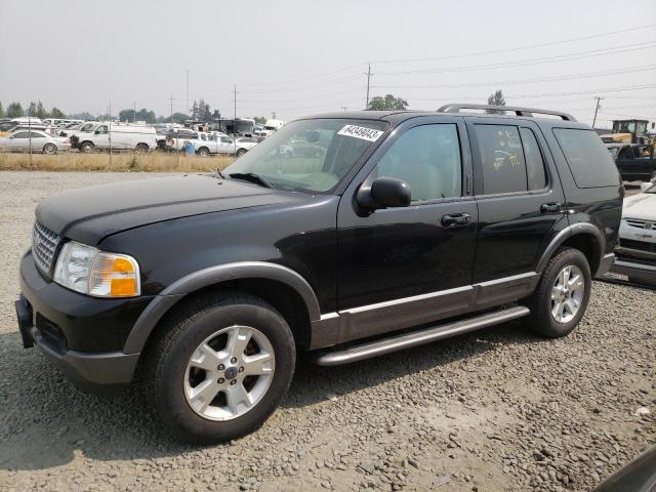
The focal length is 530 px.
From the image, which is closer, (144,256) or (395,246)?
(144,256)

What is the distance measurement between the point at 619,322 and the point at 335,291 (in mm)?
3492

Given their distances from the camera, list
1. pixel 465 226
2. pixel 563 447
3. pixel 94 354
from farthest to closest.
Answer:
1. pixel 465 226
2. pixel 563 447
3. pixel 94 354

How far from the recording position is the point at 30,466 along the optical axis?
2662 mm

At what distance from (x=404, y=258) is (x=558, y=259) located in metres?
1.84

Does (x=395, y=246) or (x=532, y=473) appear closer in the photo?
(x=532, y=473)

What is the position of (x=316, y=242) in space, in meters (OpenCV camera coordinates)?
(-0.07, -0.02, 3.10)

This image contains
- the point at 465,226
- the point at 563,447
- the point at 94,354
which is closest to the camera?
the point at 94,354

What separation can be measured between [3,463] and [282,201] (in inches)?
78.2

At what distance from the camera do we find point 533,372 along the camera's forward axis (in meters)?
4.04

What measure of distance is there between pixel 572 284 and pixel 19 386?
444 cm

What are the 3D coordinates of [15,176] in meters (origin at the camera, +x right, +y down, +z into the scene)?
(-9.65, -2.14, 16.36)

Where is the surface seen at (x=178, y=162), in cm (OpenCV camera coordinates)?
(-650, -364, 2305)

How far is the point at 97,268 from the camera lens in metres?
2.58

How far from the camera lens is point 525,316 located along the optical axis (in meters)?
4.59

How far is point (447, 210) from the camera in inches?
144

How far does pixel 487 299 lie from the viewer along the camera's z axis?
4074mm

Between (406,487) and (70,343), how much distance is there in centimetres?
182

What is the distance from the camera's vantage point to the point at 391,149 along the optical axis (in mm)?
3502

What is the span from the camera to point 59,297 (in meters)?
2.66

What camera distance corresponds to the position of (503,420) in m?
3.33

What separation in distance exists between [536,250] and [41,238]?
361cm

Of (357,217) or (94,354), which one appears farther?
(357,217)
